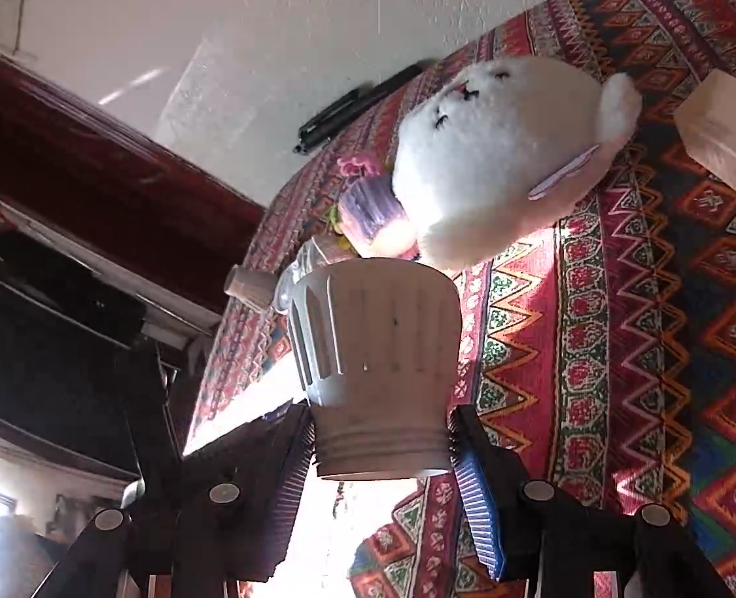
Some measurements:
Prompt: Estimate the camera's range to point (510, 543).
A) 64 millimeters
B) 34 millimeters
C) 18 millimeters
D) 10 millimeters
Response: A)

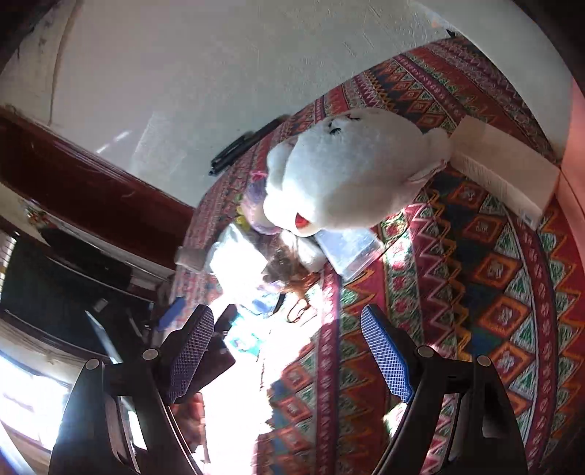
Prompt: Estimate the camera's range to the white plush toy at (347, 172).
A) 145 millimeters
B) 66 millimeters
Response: A)

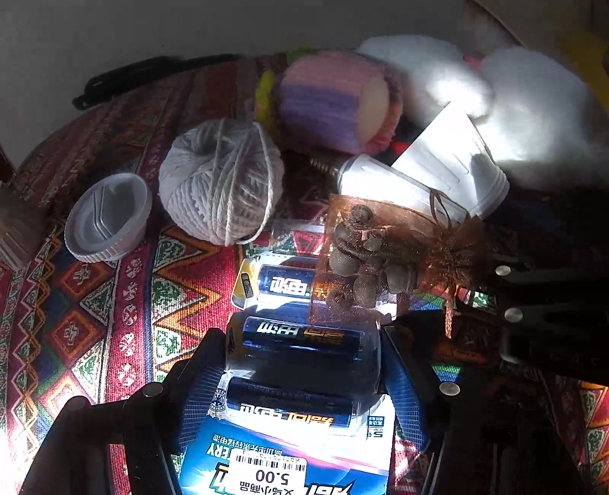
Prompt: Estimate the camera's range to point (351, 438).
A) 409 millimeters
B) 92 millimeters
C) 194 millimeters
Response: B)

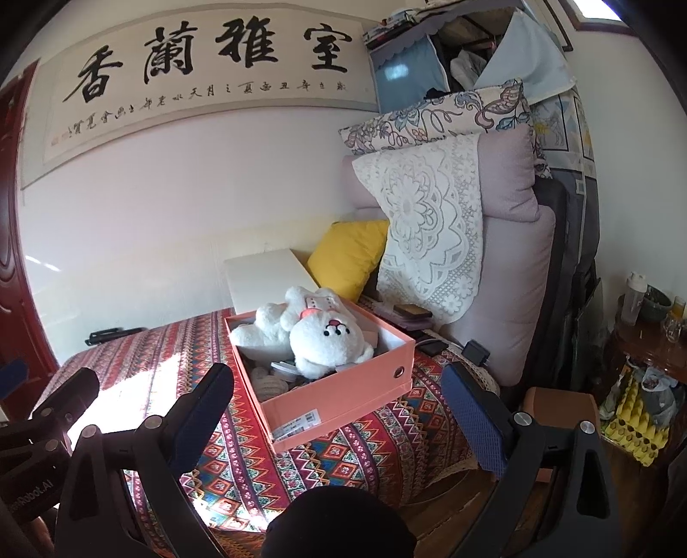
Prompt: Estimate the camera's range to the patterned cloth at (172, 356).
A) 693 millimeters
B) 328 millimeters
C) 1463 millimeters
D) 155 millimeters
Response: A)

